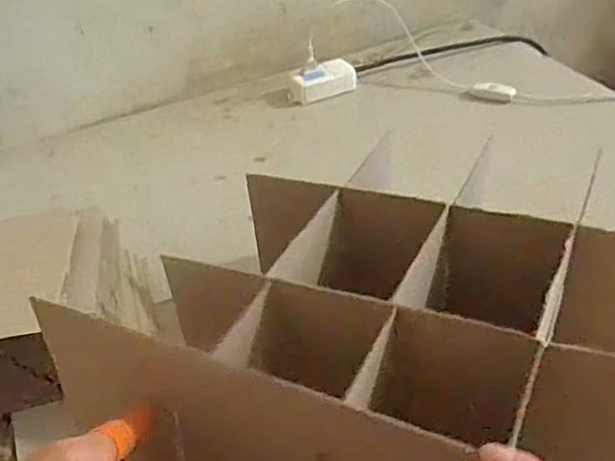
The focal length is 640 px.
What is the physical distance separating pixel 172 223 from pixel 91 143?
220 mm

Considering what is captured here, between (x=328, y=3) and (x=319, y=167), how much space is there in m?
0.310

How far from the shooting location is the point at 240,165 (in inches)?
31.13

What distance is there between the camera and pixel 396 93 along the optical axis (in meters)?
0.882

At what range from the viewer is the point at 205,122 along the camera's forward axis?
0.878 metres

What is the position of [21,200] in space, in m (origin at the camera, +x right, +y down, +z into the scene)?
(-0.337, -0.035, 0.753)

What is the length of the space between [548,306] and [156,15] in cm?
66.5

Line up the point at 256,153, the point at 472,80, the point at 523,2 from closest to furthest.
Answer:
the point at 256,153 < the point at 472,80 < the point at 523,2

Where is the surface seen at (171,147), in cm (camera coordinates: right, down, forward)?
(-17.7, -10.8, 83.2)

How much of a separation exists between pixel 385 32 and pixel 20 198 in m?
0.583

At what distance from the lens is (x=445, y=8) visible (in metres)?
1.031

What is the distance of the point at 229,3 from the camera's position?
89.0cm

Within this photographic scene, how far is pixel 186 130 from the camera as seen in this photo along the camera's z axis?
2.846 ft

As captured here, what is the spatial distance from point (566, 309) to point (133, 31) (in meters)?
0.656

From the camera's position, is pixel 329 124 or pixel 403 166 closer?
pixel 403 166

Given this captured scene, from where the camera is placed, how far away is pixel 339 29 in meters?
0.966

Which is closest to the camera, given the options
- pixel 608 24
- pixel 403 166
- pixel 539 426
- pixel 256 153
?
pixel 539 426

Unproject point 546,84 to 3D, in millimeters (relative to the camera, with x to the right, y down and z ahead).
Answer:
(323, -197, 865)

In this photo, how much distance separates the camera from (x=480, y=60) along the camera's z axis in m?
0.918

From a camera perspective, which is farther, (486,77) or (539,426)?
(486,77)

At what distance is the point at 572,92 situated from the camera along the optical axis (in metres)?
0.845

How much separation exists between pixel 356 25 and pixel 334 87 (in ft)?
0.479

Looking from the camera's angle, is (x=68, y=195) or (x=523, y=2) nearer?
(x=68, y=195)
